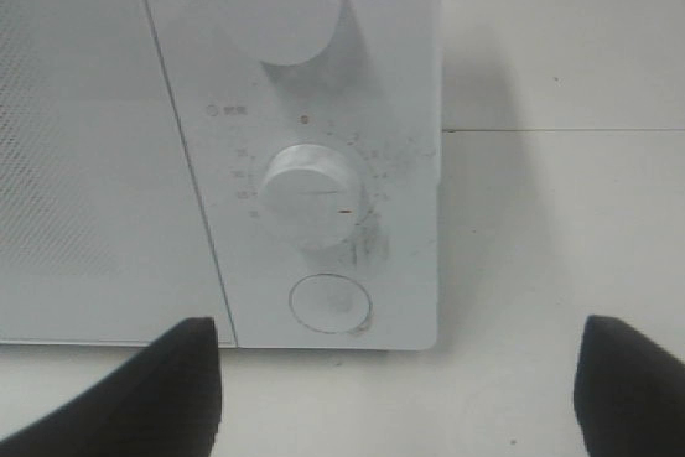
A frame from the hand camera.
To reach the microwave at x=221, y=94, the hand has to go left.
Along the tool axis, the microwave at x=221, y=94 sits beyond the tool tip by 117 mm.
